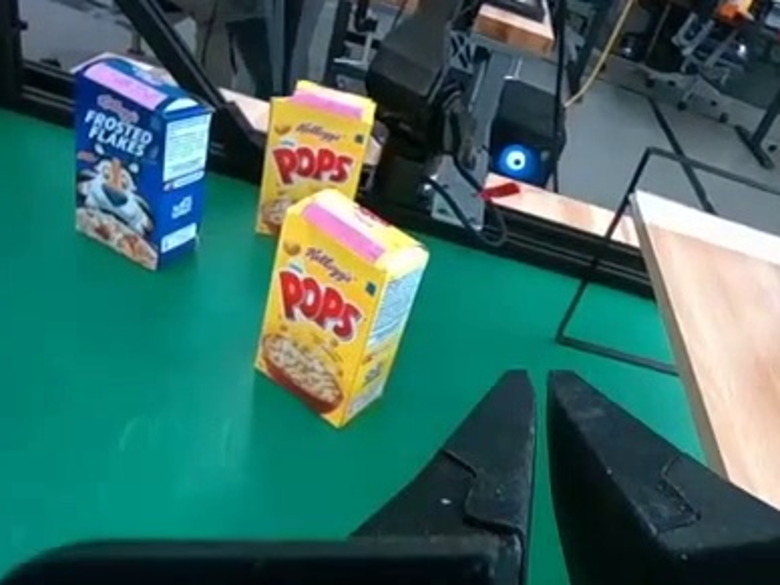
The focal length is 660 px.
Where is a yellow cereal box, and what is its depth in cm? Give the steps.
Location: (348, 260)
Endpoints: (273, 287), (401, 330)
Span in the image = √((401 − 273)² + (330 − 287)²) = 135 px
Real span ≈ 7.9 cm
Distance = focal length × real span / span in the image = 660 × 7.9 / 135 = 38.6 cm
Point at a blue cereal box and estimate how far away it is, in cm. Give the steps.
Location: (139, 117)
Endpoints: (142, 67), (142, 264)
Span in the image = 264 − 67 = 197 px
Real span ≈ 13.3 cm
Distance = focal length × real span / span in the image = 660 × 13.3 / 197 = 44.6 cm
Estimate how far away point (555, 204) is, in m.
0.772
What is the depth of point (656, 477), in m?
0.069
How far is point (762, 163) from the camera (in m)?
3.685
